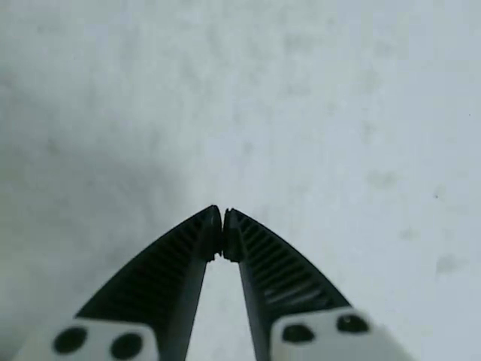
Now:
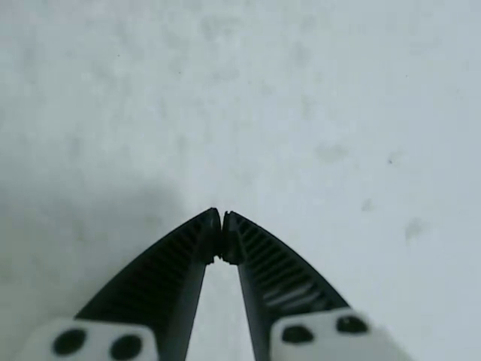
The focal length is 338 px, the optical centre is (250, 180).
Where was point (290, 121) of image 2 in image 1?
[337, 143]
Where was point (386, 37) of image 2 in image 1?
[444, 76]
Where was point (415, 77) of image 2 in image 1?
[465, 118]
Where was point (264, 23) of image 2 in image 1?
[330, 48]
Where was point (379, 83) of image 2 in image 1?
[429, 120]
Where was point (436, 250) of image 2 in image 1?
[454, 287]
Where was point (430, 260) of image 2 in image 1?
[446, 296]
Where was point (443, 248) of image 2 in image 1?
[462, 287]
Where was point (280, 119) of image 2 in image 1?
[328, 141]
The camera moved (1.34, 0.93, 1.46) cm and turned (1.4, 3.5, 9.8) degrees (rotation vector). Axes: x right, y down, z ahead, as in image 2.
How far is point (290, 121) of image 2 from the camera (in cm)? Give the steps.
Same point in image 1: (337, 143)
Lens distortion: small
Without the rotation = (337, 143) rotated by (-1.4, -3.5, -9.8) degrees = (308, 139)
Shift in x = 308 - 290 = 18 px
Pixels from centre = 308 - 250 = 58 px
Depth = (focal length × move right - pixels from centre × move ahead) / shift = (338 × 1.34 - 58 × 1.46) / 18 = (452.92 - 84.68) / 18 = 368.24 / 18 = 20.5 cm
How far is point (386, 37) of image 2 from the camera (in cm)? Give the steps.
Same point in image 1: (444, 76)
Lens distortion: small
Without the rotation = (444, 76) rotated by (-1.4, -3.5, -9.8) degrees = (397, 59)
Shift in y = 59 - 37 = 22 px
Pixels from centre = 59 - 180 = -121 px
Depth = (focal length × move down - pixels from centre × move ahead) / shift = (338 × 0.93 - (-121) × 1.46) / 22 = (314.34 - (-176.66)) / 22 = 491 / 22 = 22.3 cm
